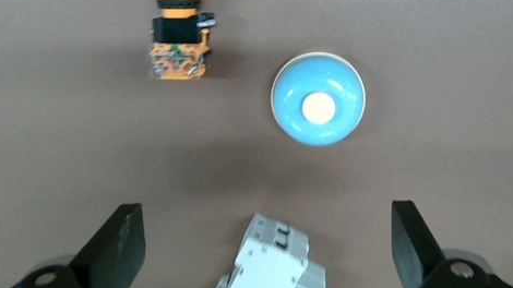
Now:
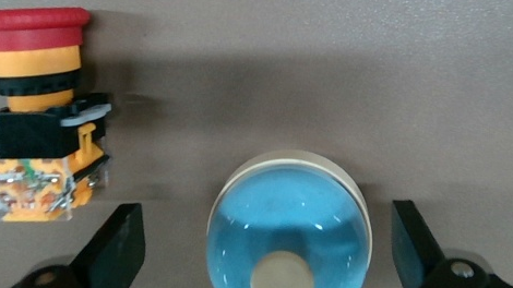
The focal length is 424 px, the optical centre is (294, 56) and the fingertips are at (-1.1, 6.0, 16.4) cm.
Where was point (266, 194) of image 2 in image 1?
[310, 67]
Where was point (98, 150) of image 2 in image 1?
[208, 45]
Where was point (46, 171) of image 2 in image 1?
[187, 51]
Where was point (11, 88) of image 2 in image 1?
[168, 4]
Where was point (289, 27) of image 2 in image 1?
out of view
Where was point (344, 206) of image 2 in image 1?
[352, 78]
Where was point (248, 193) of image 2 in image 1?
[300, 66]
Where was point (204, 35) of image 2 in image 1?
out of view
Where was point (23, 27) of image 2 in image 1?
out of view
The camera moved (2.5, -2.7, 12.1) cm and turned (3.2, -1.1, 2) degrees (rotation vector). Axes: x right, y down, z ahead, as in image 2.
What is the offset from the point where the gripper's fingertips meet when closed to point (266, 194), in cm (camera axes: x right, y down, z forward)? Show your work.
Same point in image 1: (310, 67)
Lens distortion: small
With the camera's turn undone = (310, 67) rotated by (-3.2, 1.1, -2) degrees = (319, 90)
Disparity in y = 90 - 194 = -104 px
Pixels from centre = 90 - 56 = 34 px
Depth = (focal length · move down - pixels from centre · move ahead) / disparity = (424 · (-2.7) - 34 · 12.1) / (-104) = (-1144.8 - 411.4) / (-104) = -1556.2 / (-104) = 15.0 cm
Right of the camera = (x - centre x) · depth / focal length = (266 - 294) · 15.0 / 424 = -1.0 cm
Down from the camera = (y - centre y) · depth / focal length = (194 - 56) · 15.0 / 424 = 4.9 cm
From the fingertips = (right, down, depth) - fingertips = (-1.0, 4.9, 15.0) - (-1.1, 6.0, 16.4) = (0.1, -1.1, -1.4) cm
Would the fingertips close on that exact spot? maybe
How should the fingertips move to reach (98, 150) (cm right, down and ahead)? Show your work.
Same point in image 1: (208, 45)
Lens distortion: small
With the camera's turn undone = (208, 45) rotated by (-3.2, 1.1, -2) degrees = (217, 72)
Disparity in x = 217 - 98 = 119 px
Pixels from centre = 217 - 294 = -77 px
Depth = (focal length · move right - pixels from centre · move ahead) / disparity = (424 · 2.5 - (-77) · 12.1) / 119 = (1060 - (-931.7)) / 119 = 1991.7 / 119 = 16.7 cm
Right of the camera = (x - centre x) · depth / focal length = (98 - 294) · 16.7 / 424 = -7.7 cm
Down from the camera = (y - centre y) · depth / focal length = (150 - 56) · 16.7 / 424 = 3.7 cm
From the fingertips = (right, down, depth) - fingertips = (-7.7, 3.7, 16.7) - (-1.1, 6.0, 16.4) = (-6.6, -2.3, 0.3) cm
Would the fingertips close on that exact spot? no
